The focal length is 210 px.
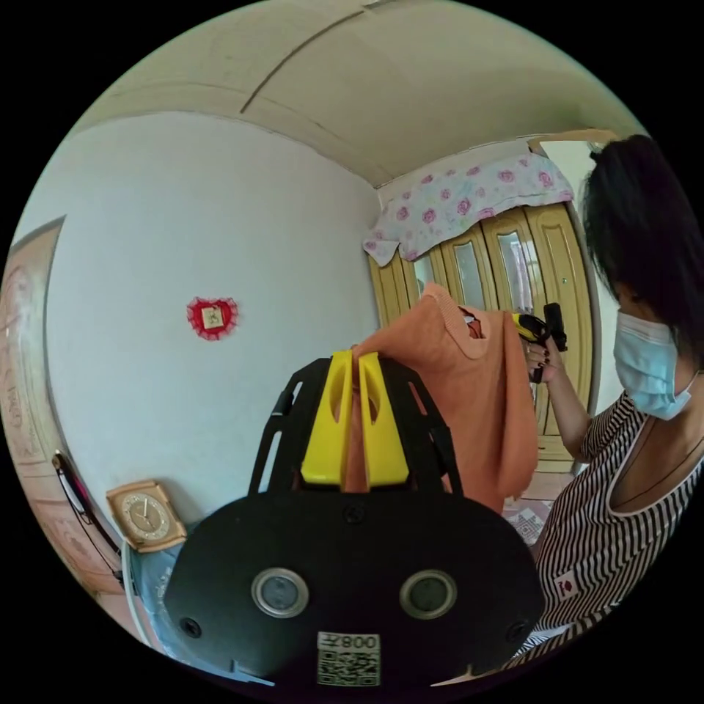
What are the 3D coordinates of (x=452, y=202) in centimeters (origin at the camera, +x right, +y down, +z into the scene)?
(80.2, -129.4, 129.7)

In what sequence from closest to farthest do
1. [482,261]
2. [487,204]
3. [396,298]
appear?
[487,204] < [482,261] < [396,298]

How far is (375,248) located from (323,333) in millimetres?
1055

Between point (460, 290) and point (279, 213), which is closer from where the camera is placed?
point (279, 213)

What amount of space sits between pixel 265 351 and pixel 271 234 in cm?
82.3

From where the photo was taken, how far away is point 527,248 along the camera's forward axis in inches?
43.88

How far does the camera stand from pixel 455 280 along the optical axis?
156.8 centimetres

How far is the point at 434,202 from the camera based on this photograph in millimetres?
1416

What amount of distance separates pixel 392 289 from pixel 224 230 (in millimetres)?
1517

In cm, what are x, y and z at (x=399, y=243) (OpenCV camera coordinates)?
(41.8, -111.0, 177.2)

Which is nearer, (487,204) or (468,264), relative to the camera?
(487,204)

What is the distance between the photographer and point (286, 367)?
55.42 inches

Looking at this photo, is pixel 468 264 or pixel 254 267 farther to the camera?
pixel 468 264

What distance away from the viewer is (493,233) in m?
1.252

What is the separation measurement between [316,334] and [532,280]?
1.764m

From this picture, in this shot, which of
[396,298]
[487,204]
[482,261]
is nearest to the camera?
[487,204]

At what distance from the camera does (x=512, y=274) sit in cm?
124.8

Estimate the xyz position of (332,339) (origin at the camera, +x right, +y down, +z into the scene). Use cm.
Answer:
(-19.3, -16.7, 171.2)

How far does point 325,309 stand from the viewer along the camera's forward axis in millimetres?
1657

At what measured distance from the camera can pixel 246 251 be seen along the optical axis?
1.094 m

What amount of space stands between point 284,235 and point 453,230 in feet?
4.376

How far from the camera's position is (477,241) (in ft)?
4.454

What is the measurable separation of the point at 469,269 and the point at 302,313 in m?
1.406
